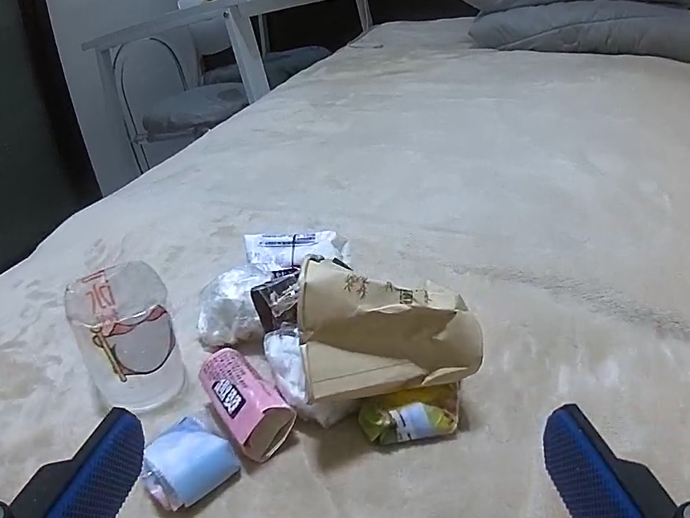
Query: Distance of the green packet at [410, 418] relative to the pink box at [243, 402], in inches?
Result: ~3.3 in
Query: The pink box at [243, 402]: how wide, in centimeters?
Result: The pink box at [243, 402]: about 3.6 cm.
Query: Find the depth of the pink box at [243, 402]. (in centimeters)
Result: Maybe 24.4 cm.
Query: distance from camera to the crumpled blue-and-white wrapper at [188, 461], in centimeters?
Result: I'd say 22.7 cm.
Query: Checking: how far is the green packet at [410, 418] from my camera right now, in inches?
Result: It's about 9.2 in away.
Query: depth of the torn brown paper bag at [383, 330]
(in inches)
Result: It's about 8.7 in away.
